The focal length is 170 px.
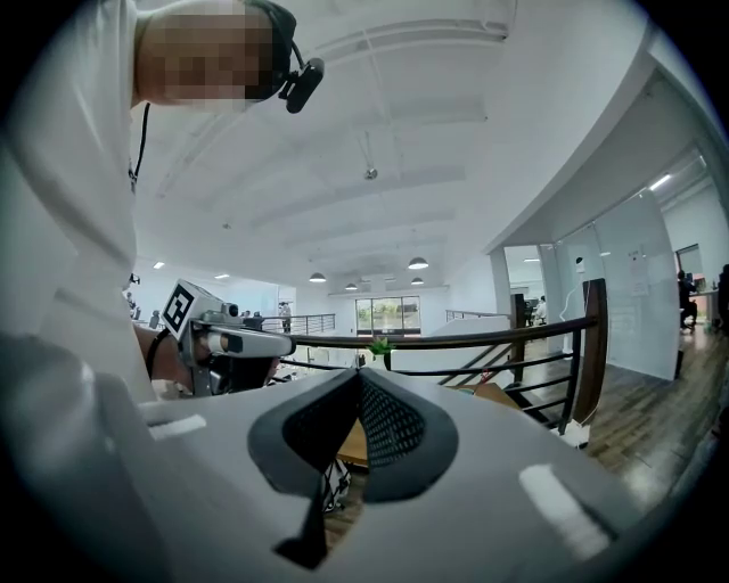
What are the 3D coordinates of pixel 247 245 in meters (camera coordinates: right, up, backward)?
(-3.796, 1.337, -4.993)

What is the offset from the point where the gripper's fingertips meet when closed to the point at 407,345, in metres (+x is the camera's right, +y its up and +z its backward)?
(0.298, -0.339, -0.965)

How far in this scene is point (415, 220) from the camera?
4.44 meters

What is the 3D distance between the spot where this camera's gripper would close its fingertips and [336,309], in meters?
7.53

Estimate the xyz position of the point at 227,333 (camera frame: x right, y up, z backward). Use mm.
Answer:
(-165, -58, -174)

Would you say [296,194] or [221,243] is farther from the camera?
[221,243]

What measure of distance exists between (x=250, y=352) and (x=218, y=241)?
625.3cm

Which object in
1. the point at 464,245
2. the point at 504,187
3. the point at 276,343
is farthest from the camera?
the point at 464,245

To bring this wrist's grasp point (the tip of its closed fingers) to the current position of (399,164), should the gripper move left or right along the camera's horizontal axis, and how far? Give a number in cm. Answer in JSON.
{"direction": "right", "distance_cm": 66.5}

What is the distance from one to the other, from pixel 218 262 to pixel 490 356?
7.36 metres

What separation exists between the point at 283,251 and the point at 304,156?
4.14 m

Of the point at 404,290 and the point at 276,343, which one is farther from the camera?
the point at 404,290

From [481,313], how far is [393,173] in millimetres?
3666

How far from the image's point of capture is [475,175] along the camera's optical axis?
239.8 centimetres

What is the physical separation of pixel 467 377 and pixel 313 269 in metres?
6.30

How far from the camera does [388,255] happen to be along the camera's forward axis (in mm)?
6225

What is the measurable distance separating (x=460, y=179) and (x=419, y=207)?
1.21 meters

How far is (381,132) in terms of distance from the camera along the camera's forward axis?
6.675ft

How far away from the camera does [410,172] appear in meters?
2.87

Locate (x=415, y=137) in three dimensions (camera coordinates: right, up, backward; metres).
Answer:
(0.807, 2.286, -2.092)

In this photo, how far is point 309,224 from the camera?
179.67 inches

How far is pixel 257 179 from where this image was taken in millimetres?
2704

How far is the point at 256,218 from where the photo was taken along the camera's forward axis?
3979 mm

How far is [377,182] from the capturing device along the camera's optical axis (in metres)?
3.17

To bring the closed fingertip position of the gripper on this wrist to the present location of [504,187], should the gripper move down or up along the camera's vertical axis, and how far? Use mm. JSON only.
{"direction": "up", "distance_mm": 1336}

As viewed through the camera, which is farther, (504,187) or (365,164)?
(365,164)

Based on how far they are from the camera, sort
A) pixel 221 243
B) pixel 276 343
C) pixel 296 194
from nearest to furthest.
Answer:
pixel 276 343, pixel 296 194, pixel 221 243
